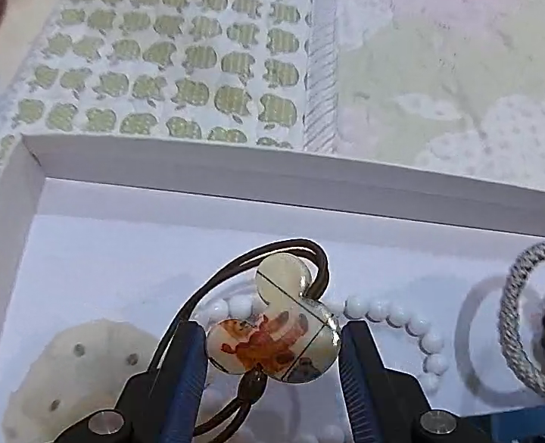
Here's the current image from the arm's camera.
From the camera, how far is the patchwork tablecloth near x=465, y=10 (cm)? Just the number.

28.7

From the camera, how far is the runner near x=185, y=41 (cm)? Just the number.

25.1

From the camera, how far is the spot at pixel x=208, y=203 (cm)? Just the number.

20.3

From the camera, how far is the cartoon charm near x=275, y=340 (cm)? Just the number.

13.5

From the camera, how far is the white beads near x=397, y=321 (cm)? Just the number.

18.4

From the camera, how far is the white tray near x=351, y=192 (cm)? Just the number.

19.6

